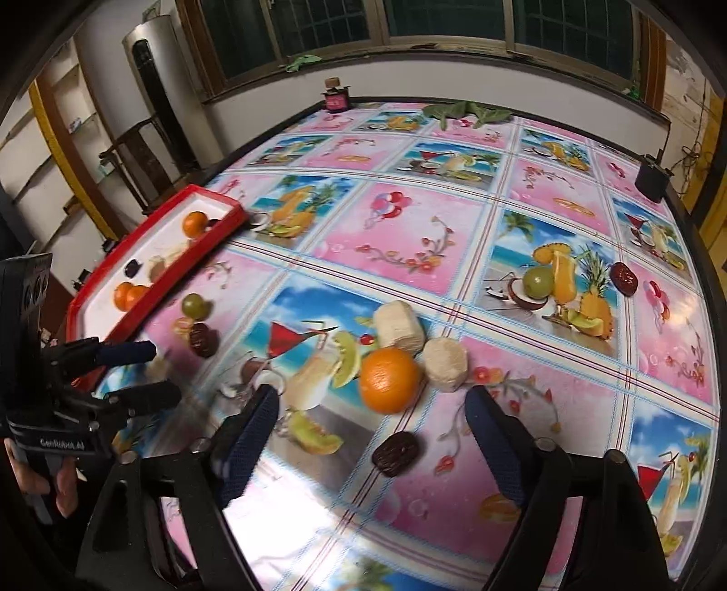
Q: With pixel columns counted from the left edge, is the centre column minus the green fruit located at (539, 277)'s column positive or negative?
A: negative
Q: If the orange located at (390, 376) were in the middle of the frame, which direction, left or right, would the camera turn to put the green fruit located at (539, 277) there instead?
A: right
